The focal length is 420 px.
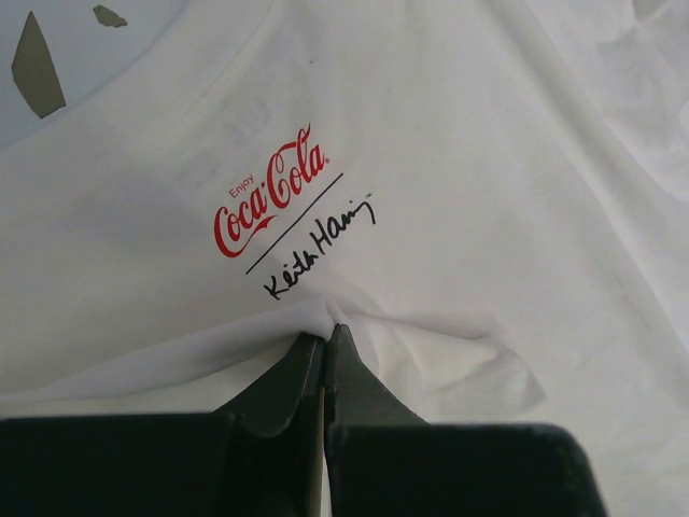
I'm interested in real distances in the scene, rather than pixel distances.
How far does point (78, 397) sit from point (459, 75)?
0.718 feet

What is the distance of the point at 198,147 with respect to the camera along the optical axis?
6.55 inches

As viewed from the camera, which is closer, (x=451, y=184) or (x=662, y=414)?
(x=451, y=184)

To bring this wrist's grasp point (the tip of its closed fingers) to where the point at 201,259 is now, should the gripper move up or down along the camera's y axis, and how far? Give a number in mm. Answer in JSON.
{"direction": "up", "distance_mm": 26}

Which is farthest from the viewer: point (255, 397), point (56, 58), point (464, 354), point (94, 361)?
point (464, 354)

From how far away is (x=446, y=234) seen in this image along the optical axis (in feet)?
0.705

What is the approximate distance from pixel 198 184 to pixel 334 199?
58mm

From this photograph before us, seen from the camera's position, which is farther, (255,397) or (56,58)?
(56,58)

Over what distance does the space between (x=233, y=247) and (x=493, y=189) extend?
0.135 metres

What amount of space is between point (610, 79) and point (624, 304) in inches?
5.55

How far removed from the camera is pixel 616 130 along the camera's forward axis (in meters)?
0.239

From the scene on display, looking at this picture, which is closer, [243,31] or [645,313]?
[243,31]

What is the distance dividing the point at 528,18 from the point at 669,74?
0.107 meters

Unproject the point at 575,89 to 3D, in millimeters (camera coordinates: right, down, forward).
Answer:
(120, -92, 223)

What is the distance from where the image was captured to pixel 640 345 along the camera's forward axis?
0.945 feet

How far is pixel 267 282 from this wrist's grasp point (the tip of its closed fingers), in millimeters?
52

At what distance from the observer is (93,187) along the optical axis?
157mm

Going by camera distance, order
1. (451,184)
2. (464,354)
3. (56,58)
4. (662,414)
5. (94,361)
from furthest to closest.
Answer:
1. (662,414)
2. (464,354)
3. (451,184)
4. (94,361)
5. (56,58)

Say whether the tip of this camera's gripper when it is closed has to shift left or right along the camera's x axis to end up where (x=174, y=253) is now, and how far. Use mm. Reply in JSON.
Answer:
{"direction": "left", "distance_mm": 65}

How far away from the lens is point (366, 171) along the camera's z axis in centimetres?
19.3

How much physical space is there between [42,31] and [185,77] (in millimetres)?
46

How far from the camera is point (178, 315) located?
178 mm

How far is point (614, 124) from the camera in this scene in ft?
0.778

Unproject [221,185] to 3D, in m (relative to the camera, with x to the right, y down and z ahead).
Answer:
(-0.054, -0.031, 0.173)

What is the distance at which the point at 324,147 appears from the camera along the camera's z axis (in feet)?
0.603

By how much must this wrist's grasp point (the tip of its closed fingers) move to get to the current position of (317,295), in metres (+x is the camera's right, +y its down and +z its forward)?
(-0.008, -0.009, 0.050)

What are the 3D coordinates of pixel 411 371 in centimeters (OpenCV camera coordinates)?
(3.2, 5.7, 22.0)
